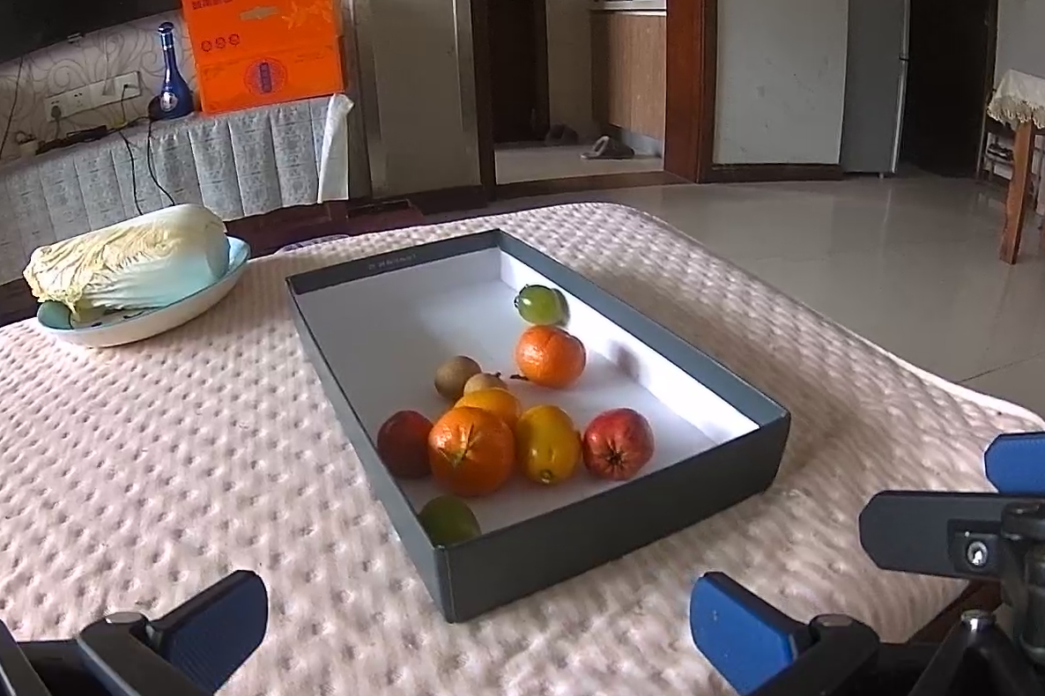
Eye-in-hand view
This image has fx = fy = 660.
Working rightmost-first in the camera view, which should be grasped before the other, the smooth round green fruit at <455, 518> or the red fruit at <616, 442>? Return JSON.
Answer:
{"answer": "the red fruit"}
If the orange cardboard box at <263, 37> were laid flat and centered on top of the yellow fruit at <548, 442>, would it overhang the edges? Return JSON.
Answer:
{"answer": "yes"}
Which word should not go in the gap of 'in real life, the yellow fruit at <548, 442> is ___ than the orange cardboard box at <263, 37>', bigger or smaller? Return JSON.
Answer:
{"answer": "bigger"}
